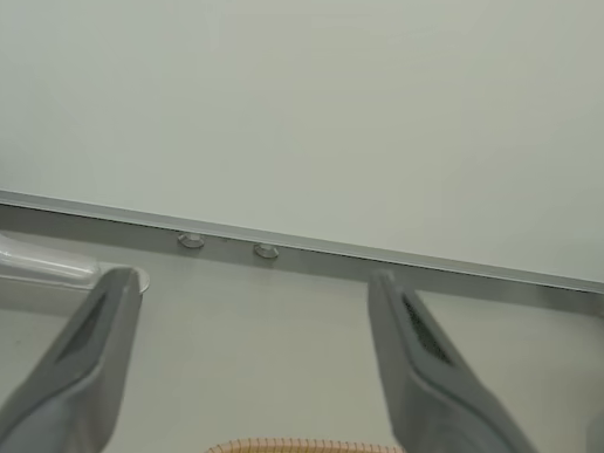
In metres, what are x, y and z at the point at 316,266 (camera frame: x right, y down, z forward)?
(0.023, 0.059, 0.864)

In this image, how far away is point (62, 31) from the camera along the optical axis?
575mm

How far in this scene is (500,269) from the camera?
842 millimetres

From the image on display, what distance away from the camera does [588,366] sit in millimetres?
840

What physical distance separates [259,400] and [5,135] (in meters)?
0.43

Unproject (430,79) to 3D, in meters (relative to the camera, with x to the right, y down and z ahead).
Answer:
(0.142, -0.165, 0.658)

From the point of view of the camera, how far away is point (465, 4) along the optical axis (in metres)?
0.61

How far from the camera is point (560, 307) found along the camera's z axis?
937 millimetres

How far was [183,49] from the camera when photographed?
1.984ft

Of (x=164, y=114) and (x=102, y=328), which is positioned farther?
(x=164, y=114)

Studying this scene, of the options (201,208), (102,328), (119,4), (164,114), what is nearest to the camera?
(102,328)

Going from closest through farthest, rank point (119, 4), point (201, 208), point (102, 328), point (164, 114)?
point (102, 328) < point (119, 4) < point (164, 114) < point (201, 208)

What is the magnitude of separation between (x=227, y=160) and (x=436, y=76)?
10.03 inches

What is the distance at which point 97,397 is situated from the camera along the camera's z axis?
3.18 inches

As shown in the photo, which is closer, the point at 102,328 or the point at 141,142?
the point at 102,328

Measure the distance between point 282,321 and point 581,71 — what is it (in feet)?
1.49

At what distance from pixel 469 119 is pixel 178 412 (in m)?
0.47

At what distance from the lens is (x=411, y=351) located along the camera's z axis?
0.09 metres

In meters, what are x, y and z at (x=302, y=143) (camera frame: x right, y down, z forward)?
(0.001, -0.100, 0.687)

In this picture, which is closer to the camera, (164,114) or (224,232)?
(164,114)

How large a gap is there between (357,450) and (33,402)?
410 mm

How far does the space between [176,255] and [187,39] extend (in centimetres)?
31.8

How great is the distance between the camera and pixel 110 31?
22.96 inches
